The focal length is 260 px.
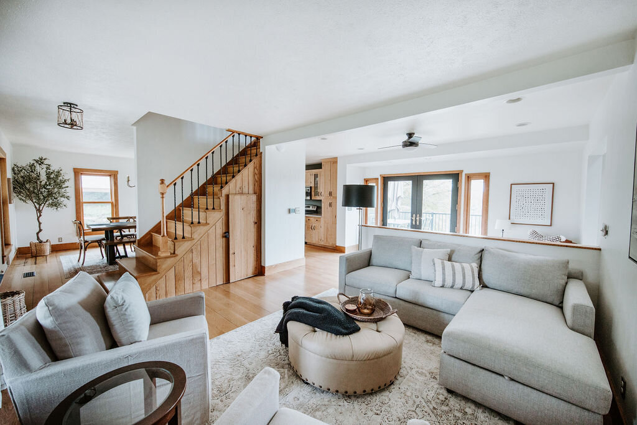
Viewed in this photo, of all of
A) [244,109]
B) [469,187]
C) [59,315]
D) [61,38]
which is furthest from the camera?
[469,187]

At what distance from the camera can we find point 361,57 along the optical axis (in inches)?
78.1

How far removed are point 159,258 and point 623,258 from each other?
454cm

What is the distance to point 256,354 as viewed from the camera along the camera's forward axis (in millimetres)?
2285

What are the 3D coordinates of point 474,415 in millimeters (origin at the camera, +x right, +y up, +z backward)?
(1022, -1335, -1685)

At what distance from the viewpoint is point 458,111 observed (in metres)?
3.12

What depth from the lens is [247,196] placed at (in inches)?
175

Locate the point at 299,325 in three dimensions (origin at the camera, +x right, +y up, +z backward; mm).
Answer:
(-151, -901, -2043)

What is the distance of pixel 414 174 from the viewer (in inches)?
256

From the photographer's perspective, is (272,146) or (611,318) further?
(272,146)

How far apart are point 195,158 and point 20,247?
516cm

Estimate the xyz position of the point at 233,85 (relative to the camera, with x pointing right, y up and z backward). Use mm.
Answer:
(-829, 1240, -2508)

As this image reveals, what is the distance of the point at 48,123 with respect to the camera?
159 inches

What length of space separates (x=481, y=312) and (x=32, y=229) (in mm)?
9256

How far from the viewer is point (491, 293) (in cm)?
250

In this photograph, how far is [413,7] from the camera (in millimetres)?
1450

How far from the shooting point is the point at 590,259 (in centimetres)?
241

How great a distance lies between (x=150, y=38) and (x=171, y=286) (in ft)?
9.93

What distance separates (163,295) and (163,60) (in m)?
2.92

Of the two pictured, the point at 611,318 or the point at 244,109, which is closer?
the point at 611,318

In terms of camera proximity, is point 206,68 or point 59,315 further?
point 206,68

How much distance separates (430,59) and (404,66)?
0.66 feet

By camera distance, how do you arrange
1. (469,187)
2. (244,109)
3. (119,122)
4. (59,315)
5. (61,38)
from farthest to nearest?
(469,187) > (119,122) > (244,109) > (61,38) > (59,315)
